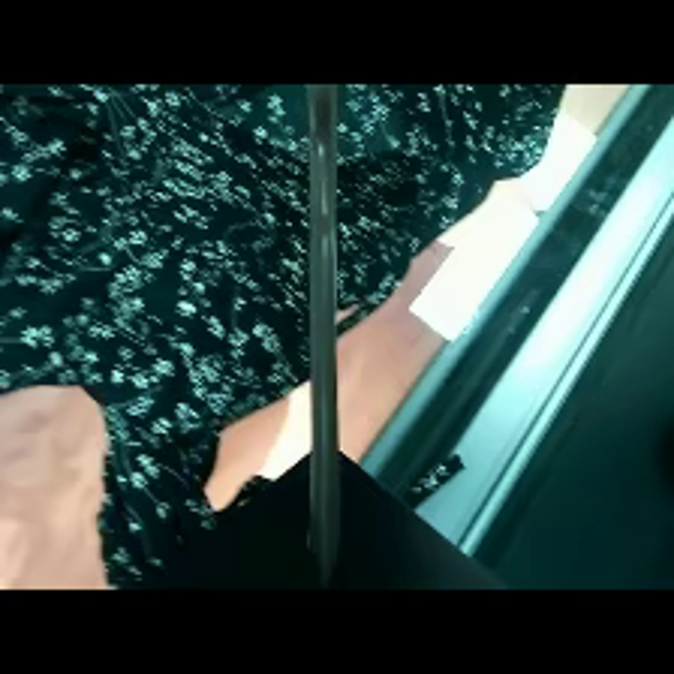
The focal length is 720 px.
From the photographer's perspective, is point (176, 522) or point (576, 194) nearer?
point (176, 522)

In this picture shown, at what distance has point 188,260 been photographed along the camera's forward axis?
400 millimetres

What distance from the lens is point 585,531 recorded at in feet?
1.289

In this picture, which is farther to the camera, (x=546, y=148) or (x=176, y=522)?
(x=546, y=148)

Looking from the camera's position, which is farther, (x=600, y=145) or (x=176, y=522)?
(x=600, y=145)

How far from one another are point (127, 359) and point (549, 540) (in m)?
0.244

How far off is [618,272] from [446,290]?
0.411 feet

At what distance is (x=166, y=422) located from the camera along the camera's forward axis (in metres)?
0.367

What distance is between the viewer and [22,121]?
1.284 ft

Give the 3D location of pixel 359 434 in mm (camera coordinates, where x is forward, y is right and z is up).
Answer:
(404, 25, -48)

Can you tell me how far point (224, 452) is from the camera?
1.252 feet

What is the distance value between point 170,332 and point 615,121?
1.221 ft

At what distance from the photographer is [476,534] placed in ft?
1.288

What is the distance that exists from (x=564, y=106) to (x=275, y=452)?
342 millimetres

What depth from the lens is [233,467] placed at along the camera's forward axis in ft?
1.244

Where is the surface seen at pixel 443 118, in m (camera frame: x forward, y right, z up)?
(0.496, 0.088, 0.158)

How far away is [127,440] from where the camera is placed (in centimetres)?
36.0

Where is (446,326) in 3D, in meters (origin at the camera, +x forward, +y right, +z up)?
(0.443, 0.081, 0.014)

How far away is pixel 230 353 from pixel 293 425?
5.2cm

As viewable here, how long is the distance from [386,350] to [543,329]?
0.106 m

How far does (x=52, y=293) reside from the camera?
1.245 ft
